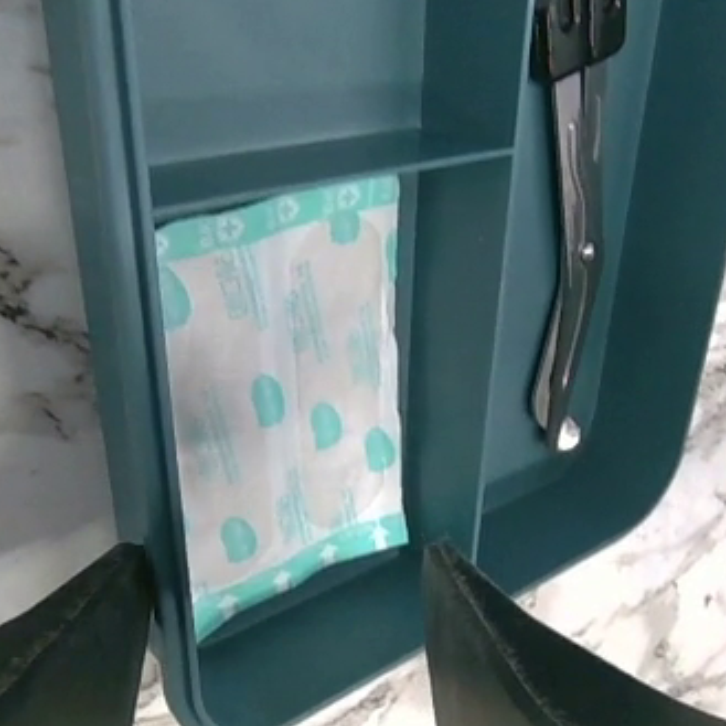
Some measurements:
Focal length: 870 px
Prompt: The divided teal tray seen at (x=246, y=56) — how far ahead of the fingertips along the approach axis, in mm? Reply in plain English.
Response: Along the gripper's pointing direction, the divided teal tray seen at (x=246, y=56) lies ahead of the fingertips by 60 millimeters.

